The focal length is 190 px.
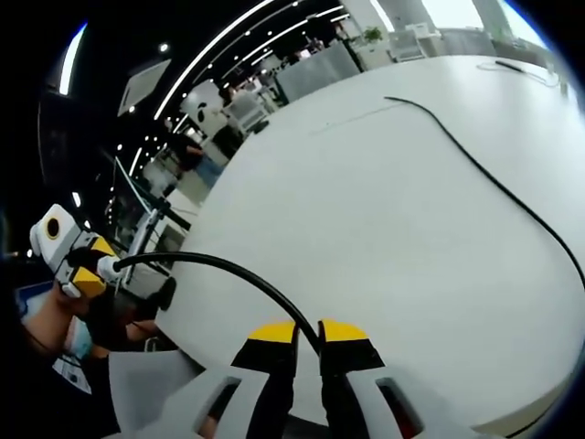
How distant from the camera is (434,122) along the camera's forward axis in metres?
0.260

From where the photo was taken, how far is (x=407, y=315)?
14.6 centimetres

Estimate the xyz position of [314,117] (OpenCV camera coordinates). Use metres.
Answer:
(0.046, -0.368, 0.574)

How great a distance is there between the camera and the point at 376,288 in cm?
18.0

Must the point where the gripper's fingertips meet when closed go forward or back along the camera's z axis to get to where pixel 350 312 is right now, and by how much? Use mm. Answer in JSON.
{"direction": "forward", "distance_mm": 55}

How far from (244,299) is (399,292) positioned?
21.8cm

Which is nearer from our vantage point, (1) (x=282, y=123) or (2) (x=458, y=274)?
(2) (x=458, y=274)

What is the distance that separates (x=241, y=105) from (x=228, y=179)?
2.497m

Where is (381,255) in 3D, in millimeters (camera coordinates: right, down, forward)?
(88, 31, 198)

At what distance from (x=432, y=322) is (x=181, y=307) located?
47.8cm

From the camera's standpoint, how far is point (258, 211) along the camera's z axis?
1.310ft

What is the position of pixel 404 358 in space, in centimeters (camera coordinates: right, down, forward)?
(9.1, 11.5, 12.3)

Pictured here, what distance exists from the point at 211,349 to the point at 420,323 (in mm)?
298

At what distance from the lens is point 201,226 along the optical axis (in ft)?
1.825

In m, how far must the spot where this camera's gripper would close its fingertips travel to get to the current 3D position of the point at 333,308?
0.079

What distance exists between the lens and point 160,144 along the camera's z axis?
4.315 m

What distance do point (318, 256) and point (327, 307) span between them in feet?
0.231

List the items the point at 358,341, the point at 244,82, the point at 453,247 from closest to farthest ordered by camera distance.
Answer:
the point at 358,341 < the point at 453,247 < the point at 244,82

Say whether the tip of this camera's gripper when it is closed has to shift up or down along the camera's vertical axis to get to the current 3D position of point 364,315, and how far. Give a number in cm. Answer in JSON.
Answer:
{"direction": "down", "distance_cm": 2.6}

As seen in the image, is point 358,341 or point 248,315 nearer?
point 358,341

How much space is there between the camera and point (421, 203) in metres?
0.201

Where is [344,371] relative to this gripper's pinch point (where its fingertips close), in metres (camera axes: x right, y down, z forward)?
(0.012, -0.009, -0.071)

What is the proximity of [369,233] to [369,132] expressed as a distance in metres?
0.247

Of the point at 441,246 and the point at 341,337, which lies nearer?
the point at 341,337

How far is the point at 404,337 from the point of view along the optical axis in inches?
5.34

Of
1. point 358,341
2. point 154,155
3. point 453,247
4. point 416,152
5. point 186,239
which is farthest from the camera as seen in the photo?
point 154,155

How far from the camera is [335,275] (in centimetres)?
21.6
